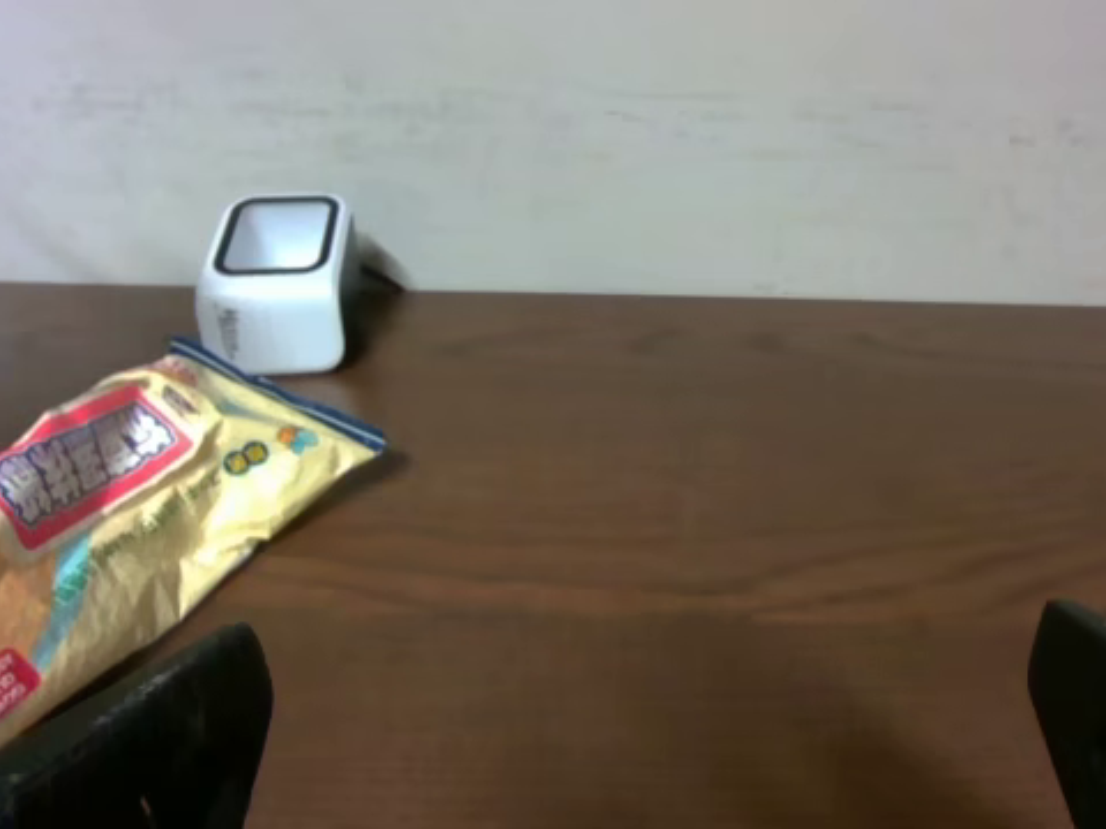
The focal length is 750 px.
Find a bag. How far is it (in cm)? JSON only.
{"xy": [130, 535], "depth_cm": 29.6}
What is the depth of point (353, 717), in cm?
27.5
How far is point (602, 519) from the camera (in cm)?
37.5
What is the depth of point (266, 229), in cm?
50.2
